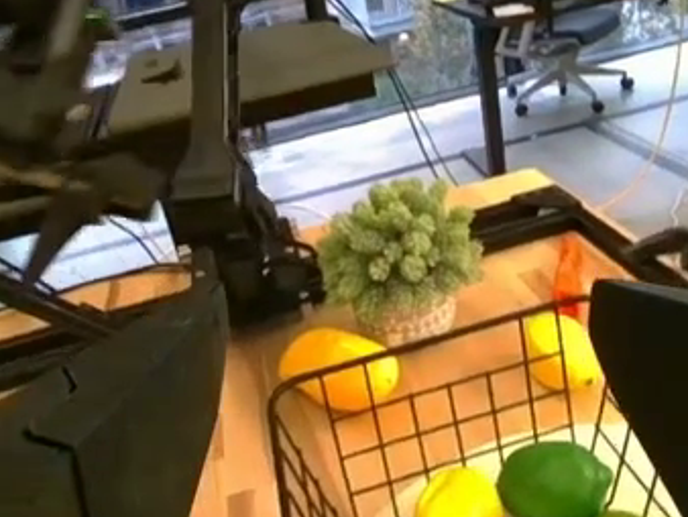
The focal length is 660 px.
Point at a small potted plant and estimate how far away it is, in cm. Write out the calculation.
Position in the image: (399, 251)
Opposite edges: (324, 280), (476, 242)
Apparent size = sqrt((476 - 324)^2 + (280 - 242)^2) = 157 px
True size: about 13.4 cm
Distance from the camera = focal length * true size / apparent size = 660 * 13.4 / 157 = 56.3 cm
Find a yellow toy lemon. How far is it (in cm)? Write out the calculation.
Position in the image: (456, 509)
Opposite edges: (416, 513), (503, 513)
Apparent size = 503 - 416 = 87 px
True size: about 5.3 cm
Distance from the camera = focal length * true size / apparent size = 660 * 5.3 / 87 = 40.2 cm
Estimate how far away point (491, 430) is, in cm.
48.3
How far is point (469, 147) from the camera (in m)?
3.336
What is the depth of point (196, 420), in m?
0.089
